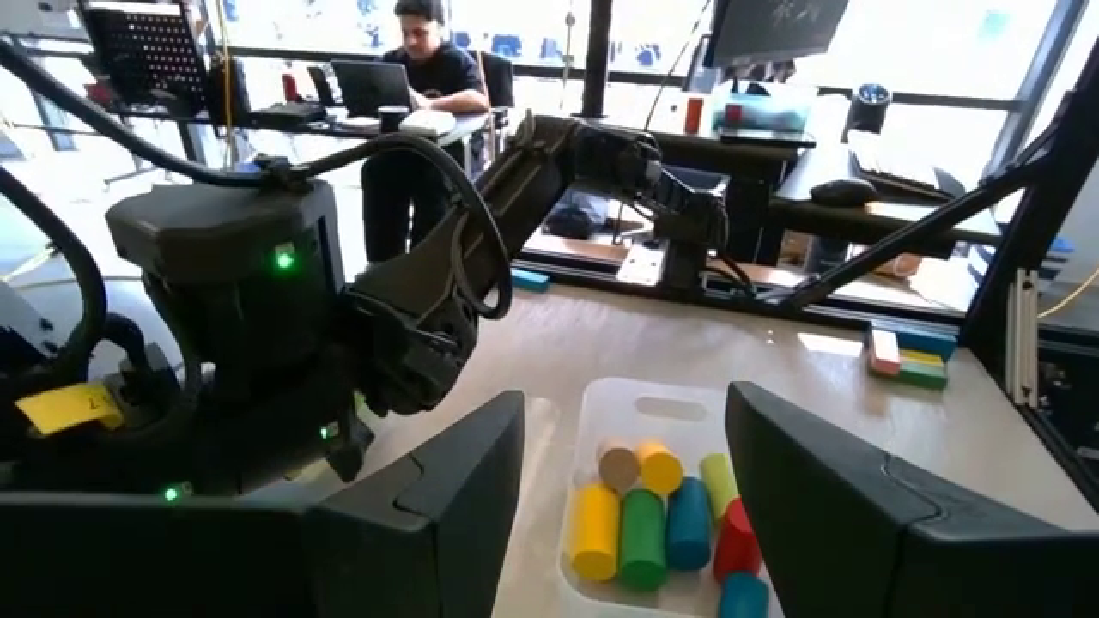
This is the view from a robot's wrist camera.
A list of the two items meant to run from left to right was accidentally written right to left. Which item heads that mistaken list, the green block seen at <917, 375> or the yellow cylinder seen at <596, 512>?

The green block.

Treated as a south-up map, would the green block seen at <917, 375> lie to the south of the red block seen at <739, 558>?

Yes.

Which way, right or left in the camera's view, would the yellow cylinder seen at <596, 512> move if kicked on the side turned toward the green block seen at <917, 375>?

Left.

